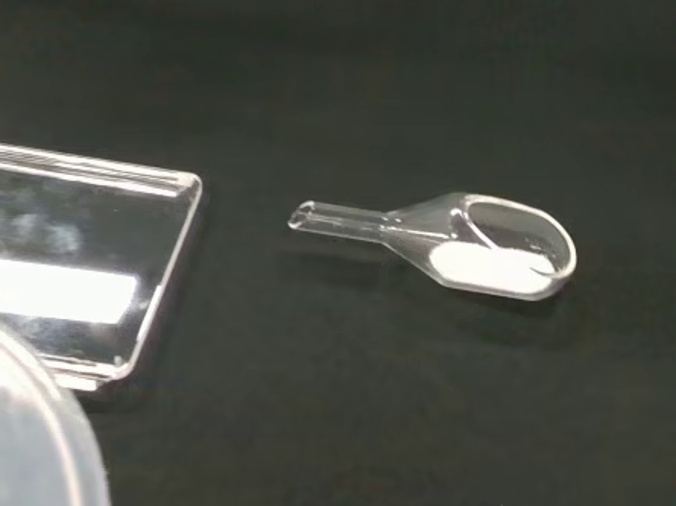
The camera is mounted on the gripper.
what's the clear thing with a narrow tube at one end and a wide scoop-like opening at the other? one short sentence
it looks like a weighing funnel.
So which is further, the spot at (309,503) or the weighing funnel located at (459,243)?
The weighing funnel located at (459,243) is deeper.
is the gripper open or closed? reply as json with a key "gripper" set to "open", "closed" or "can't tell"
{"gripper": "can't tell"}
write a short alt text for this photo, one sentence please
a few clear labware pieces lie on a dark surface under bright light.
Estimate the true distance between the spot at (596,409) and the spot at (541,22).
Around 22.8 cm.
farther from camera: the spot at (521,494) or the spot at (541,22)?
It would be the spot at (541,22).
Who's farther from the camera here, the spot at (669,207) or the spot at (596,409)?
It would be the spot at (669,207).
